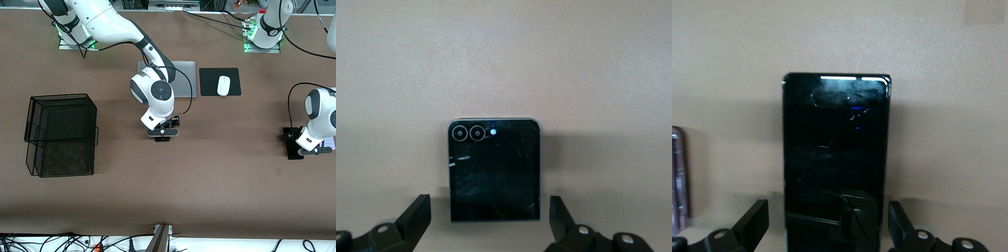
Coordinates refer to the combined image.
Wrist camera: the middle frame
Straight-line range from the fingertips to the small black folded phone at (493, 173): 2.3 cm.
